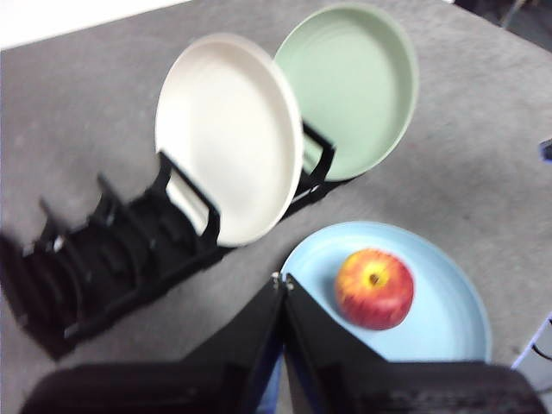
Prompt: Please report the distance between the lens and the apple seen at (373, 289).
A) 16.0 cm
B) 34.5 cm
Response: B

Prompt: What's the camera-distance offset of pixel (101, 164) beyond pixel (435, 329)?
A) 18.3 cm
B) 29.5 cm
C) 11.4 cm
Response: C

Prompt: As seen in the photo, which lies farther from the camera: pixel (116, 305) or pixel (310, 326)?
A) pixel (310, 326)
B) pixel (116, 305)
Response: B

